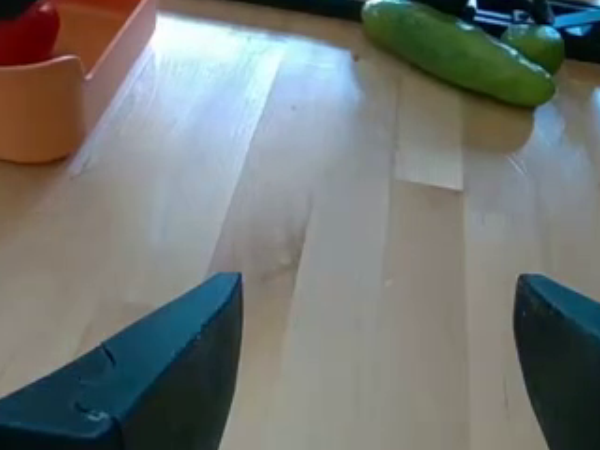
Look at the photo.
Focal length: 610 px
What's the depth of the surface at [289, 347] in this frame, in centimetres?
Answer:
~30.0cm
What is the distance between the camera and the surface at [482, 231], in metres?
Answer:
~0.361m
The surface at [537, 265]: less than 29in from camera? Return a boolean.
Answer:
true
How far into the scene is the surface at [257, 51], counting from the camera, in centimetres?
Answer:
~46.6cm
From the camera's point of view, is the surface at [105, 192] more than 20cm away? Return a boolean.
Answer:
true
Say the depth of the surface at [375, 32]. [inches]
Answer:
~18.7in
